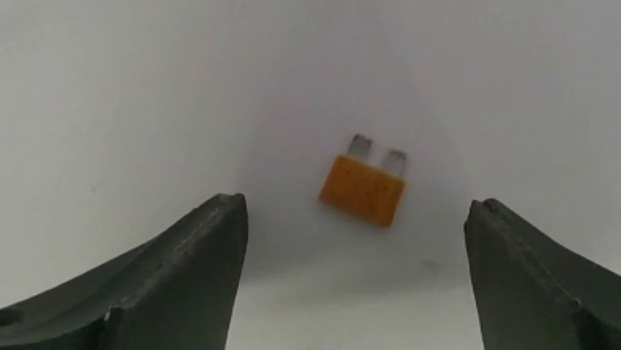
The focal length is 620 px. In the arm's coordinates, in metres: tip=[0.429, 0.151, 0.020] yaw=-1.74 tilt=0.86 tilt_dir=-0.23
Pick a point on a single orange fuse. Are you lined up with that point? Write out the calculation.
Single orange fuse: pixel (362, 185)
Where the gripper would land if it went straight down: (344, 208)
Offset right in the picture ≈ 0.004 m
Offset up in the picture ≈ 0.006 m
Picture right, in the arm's axes = (cos(yaw), sin(yaw)) = (cos(-1.74), sin(-1.74)) = (-0.168, -0.986)
Picture up, in the arm's axes = (-sin(yaw), cos(yaw)) = (0.986, -0.168)
Move = offset right * picture right + offset up * picture up = 0.004 * (-0.168, -0.986) + 0.006 * (0.986, -0.168) = (0.005, -0.005) m
New position = tip + move = (0.429, 0.151) + (0.005, -0.005) = (0.434, 0.146) m
Length of the move = sqrt(0.005^2 + (-0.005)^2) = 0.007 m
Lined up (within 0.02 m)? 0.007 < 0.02, so yes
